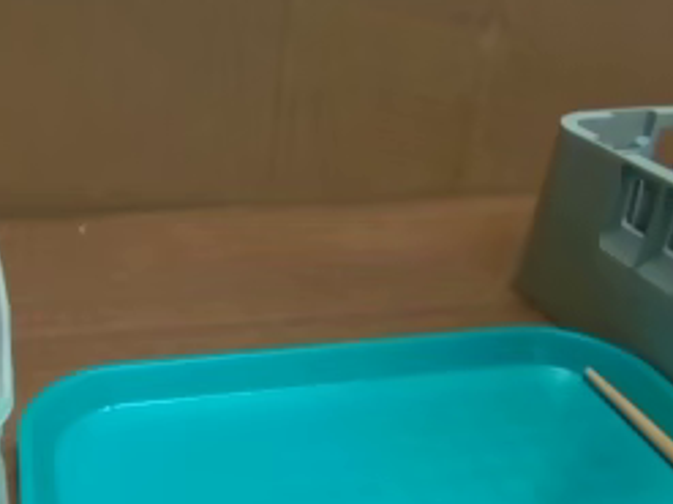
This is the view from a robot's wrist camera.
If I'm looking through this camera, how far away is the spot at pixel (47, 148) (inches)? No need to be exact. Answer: ~23 in.
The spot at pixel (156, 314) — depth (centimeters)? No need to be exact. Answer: ~49 cm.
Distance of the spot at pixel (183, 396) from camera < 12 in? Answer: No.
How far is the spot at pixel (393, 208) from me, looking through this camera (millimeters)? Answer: ~654 mm.
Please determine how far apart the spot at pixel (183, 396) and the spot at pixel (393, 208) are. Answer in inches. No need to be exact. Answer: ~11 in.
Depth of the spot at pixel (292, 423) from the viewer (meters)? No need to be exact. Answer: ~0.40 m.
